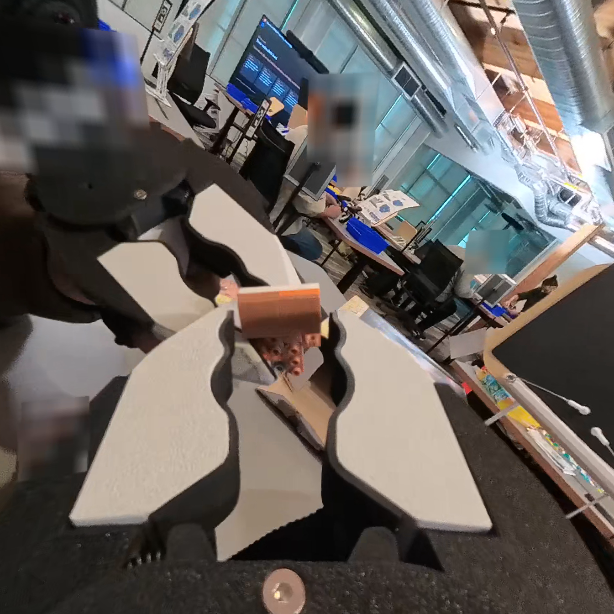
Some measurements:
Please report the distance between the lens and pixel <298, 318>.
Looking through the camera, pixel <298, 318> is about 0.143 m away.
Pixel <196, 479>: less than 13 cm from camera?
yes
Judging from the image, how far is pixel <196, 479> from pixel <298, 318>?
As the crow flies, pixel <196, 479> to pixel <298, 318> is 0.085 m.
